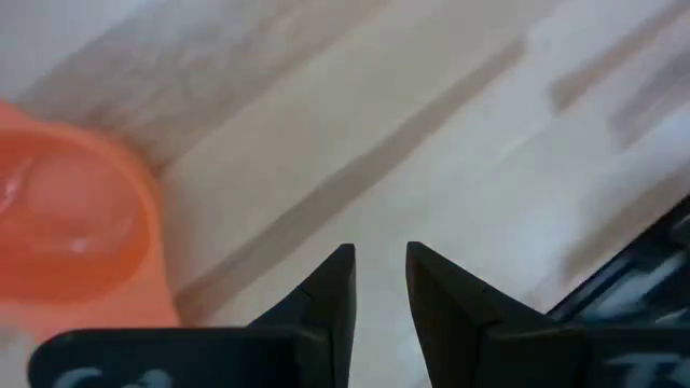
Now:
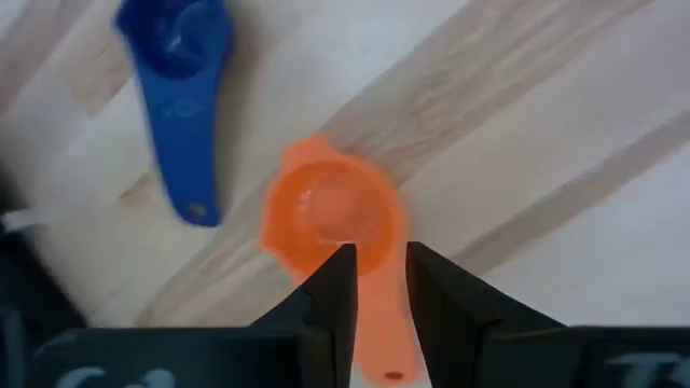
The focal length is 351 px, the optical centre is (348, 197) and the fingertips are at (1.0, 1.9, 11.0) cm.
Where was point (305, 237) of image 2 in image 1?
[16, 245]
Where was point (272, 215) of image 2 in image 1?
out of view
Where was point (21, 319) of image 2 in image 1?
out of view
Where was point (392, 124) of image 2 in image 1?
[147, 89]
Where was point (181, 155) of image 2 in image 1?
out of view
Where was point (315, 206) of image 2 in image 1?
[25, 201]
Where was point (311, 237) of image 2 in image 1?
[22, 244]
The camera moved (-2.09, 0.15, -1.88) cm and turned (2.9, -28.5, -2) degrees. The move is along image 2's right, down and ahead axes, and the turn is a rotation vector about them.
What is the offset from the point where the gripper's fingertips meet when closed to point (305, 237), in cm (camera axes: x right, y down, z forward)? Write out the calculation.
Same point in image 1: (16, 245)
Lens distortion: small
Corrected for the turn = (16, 245) rotated by (-2.9, 28.5, 2) degrees = (252, 243)
Shift in x = 252 - 305 = -53 px
Pixels from centre = 252 - 348 = -96 px
Depth = (focal length × move right - pixels from centre × move ahead) / shift = (351 × (-2.09) - (-96) × (-1.88)) / (-53) = (-733.59 - 180.48) / (-53) = -914.07 / (-53) = 17.2 cm
Right of the camera = (x - centre x) × depth / focal length = (305 - 348) × 17.2 / 351 = -2.1 cm
Down from the camera = (y - centre y) × depth / focal length = (237 - 197) × 17.2 / 351 = 2.0 cm
Offset = (right, down, depth) - fingertips = (-2.1, 2.0, 17.2) - (1.0, 1.9, 11.0) = (-3.1, 0.1, 6.2) cm
If I closed now, would that point be between the fingertips? no
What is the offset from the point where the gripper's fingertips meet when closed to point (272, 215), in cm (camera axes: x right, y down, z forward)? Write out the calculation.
Same point in image 1: out of view, so can't triangulate
Depth by eye ≈ 15.8 cm
Right of the camera = (x - centre x) × depth / focal length = (272 - 348) × 15.8 / 351 = -3.4 cm
Down from the camera = (y - centre y) × depth / focal length = (215 - 197) × 15.8 / 351 = 0.8 cm
Offset = (right, down, depth) - fingertips = (-3.4, 0.8, 15.8) - (1.0, 1.9, 11.0) = (-4.4, -1.1, 4.8) cm
If I closed now, would that point be between the fingertips? no
